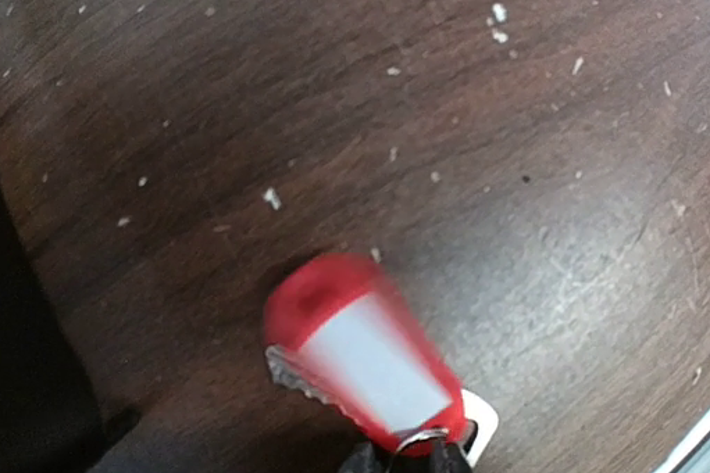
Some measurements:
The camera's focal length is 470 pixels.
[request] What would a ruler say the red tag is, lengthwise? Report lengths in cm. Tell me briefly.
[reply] around 4.0cm
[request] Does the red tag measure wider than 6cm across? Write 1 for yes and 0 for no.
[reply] 0
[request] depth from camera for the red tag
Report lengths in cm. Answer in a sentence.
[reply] I'd say 8.7cm.
